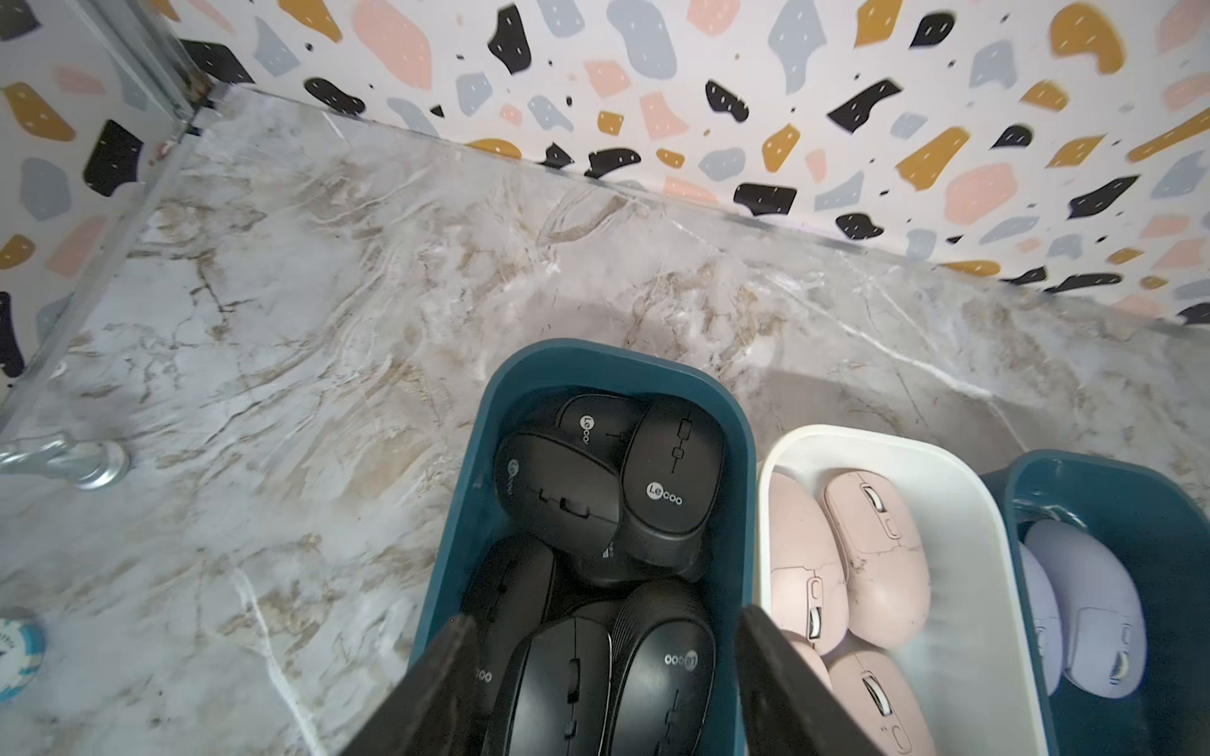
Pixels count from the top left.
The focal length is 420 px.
1. Distance between the pink mouse near (888, 584) and the black mouse near (674, 455) please
Report lengths in millimetres.
161
2. Looking at the pink mouse near (888, 584), how wide is it? Report lengths in millimetres.
51
3. how wide would u say the black mouse near (674, 455) is
Report lengths in millimetres.
56
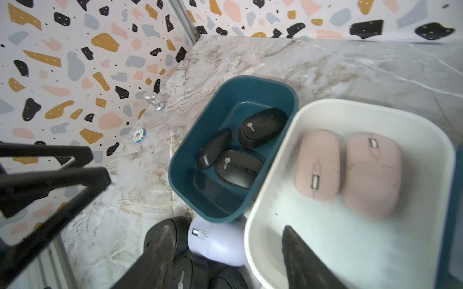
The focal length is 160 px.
4. Distance between the pink mouse near (373, 163) and the teal bin near (219, 201) please
Report lengths in millimetres.
233
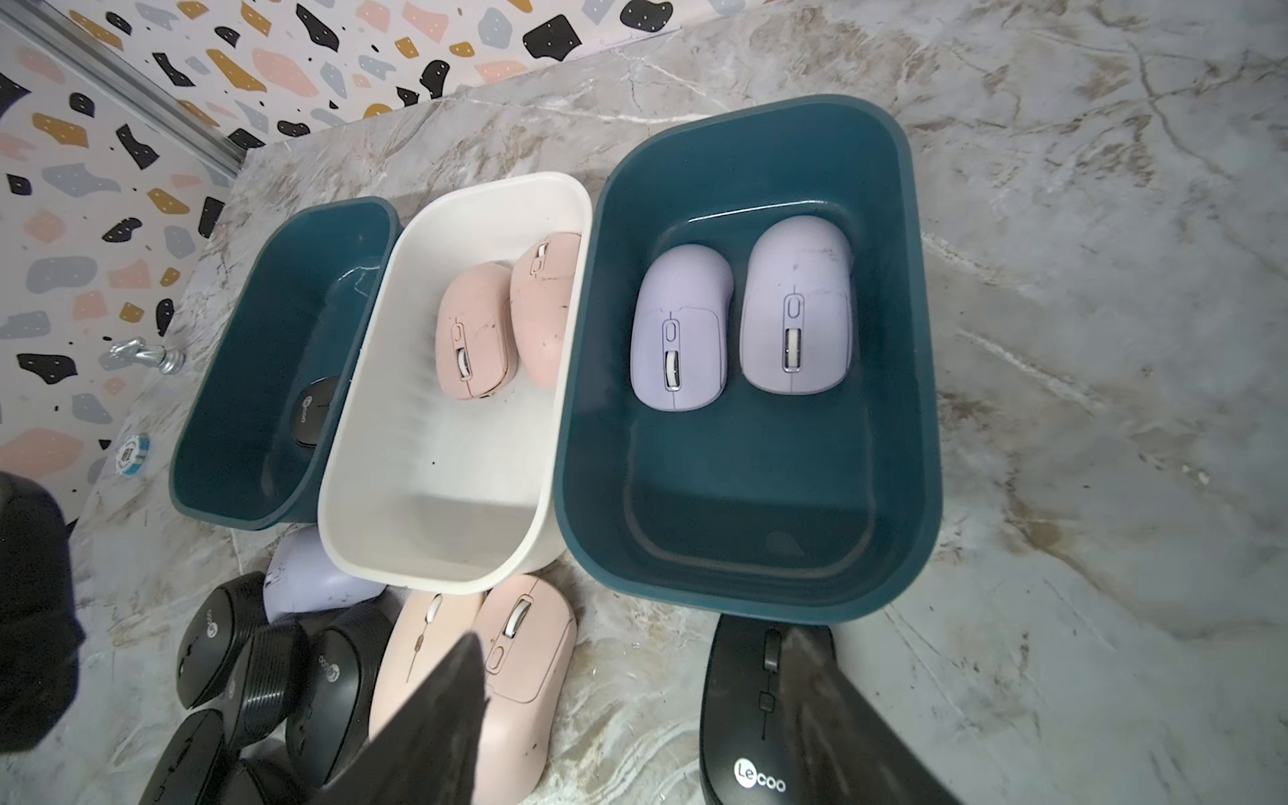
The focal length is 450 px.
5. Distance between the white bin near (436, 512) and the black mouse near (346, 649) please
Report lengths in millimetres.
89
